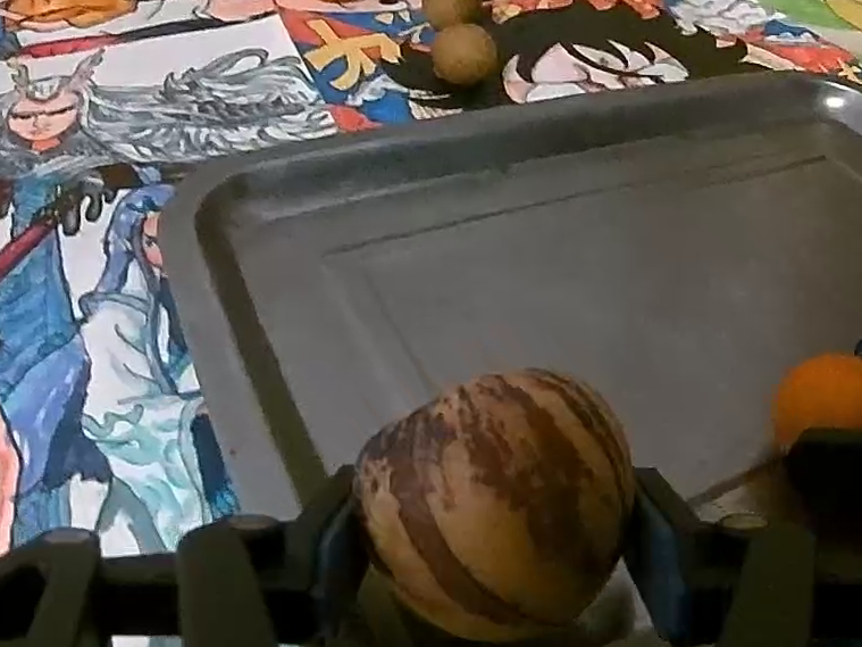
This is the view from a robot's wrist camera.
Prompt: If the photo were flipped horizontally, which side would the small orange near (827, 388) be on, left or right?
Response: Left.

Prompt: Trimming the picture from its left side, which would disappear sooner: the striped round fruit near (499, 496) or the small orange near (827, 388)?
Response: The striped round fruit.

Prompt: If a sonar at the camera pinged, whose echo would come back first, the small orange near (827, 388) or the striped round fruit near (499, 496)?
Response: The striped round fruit.

